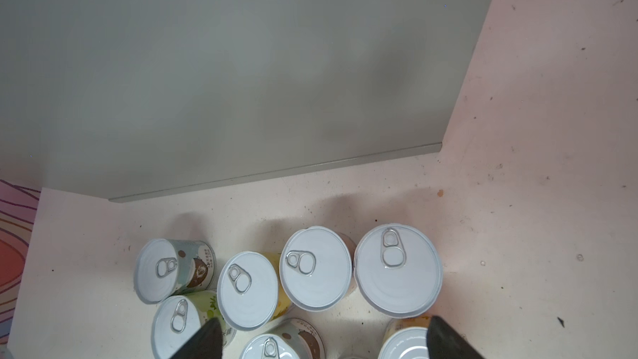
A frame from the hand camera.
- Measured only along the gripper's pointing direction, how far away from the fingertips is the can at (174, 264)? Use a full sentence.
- Along the tool axis, the can at (174, 264) sits beyond the tool tip by 6.4 inches.
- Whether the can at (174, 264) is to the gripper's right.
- No.
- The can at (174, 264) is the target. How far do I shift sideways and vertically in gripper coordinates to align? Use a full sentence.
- The sideways and vertical offset from the gripper's axis to the can at (174, 264) is 6.8 inches to the left and 4.5 inches down.
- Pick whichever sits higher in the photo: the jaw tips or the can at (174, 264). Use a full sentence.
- In the photo, the can at (174, 264) appears higher than the jaw tips.
